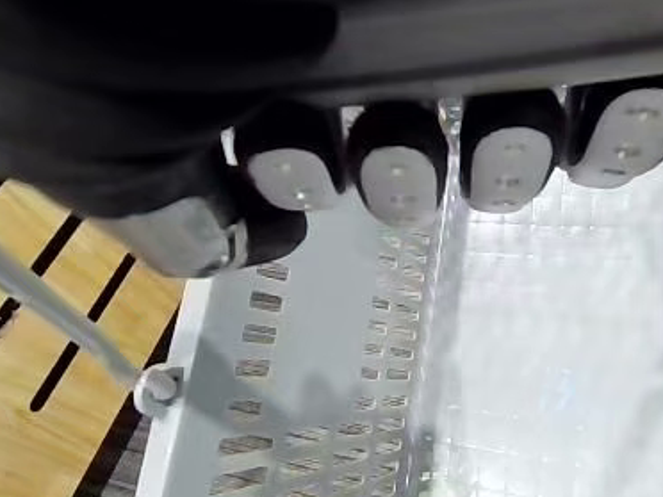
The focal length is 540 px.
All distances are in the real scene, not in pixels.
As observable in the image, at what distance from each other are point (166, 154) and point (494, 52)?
42 mm

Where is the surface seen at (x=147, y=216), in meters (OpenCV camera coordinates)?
(-0.027, -0.005, 0.083)

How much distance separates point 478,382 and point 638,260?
0.116 meters

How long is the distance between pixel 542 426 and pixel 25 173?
29.8 centimetres

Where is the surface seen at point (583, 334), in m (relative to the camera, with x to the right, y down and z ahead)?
(0.144, 0.049, 0.297)

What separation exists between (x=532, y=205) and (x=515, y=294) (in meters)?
0.056

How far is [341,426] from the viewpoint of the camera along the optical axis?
27.3 cm

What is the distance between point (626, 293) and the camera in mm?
291

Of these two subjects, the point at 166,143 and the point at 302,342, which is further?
the point at 302,342

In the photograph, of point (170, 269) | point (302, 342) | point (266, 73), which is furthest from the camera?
point (302, 342)

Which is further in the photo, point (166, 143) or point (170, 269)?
point (170, 269)

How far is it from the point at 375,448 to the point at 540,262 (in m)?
0.144

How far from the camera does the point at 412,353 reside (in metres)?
0.331

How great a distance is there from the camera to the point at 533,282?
1.032 feet

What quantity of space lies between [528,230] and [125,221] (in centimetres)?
28.2

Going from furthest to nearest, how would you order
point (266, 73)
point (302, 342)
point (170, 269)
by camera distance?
point (302, 342), point (170, 269), point (266, 73)

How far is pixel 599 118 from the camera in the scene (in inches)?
2.93

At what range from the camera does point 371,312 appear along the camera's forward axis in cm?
28.9

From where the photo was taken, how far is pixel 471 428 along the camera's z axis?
315 mm

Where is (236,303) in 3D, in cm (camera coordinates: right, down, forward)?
(-3.5, 2.0, 20.6)

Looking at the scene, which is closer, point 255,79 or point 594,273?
point 255,79

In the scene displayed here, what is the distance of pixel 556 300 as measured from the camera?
0.307 metres

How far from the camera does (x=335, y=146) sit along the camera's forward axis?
8.2 cm
